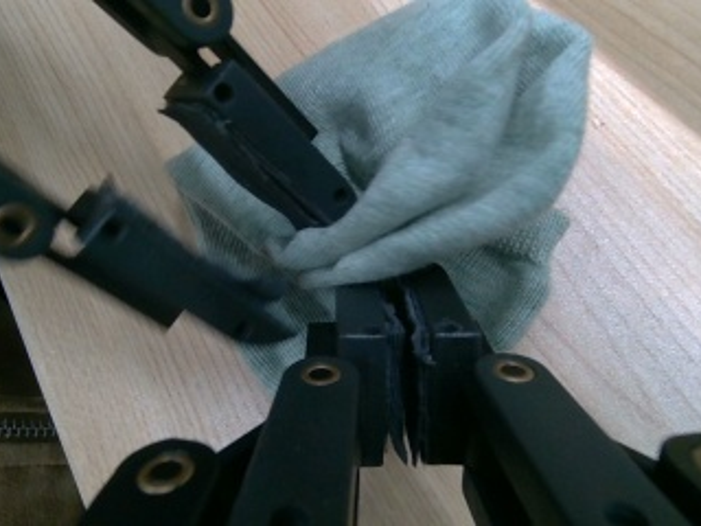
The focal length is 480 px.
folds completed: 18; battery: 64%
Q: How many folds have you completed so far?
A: 18 folds
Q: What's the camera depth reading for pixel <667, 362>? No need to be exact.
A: 10 centimetres.
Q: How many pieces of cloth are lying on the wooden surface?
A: There is one piece of cloth.
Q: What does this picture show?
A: Black gripper fingers are holding a crumpled grey-green cloth on a light wooden surface.
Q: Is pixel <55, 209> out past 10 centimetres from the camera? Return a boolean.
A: False
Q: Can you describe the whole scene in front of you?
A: A bunched-up grey-green piece of fabric lies on a pale wood-grain surface. My black gripper fingers reach in from the bottom and pinch its edge, while another pair of black fingers reaches in from the left. Past the surface's edge at the lower left, there is something dark and brownish with a zip.
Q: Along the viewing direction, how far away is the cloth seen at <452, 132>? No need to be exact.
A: 7 centimetres.
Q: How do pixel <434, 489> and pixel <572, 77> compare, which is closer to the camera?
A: Pixel <572, 77>.
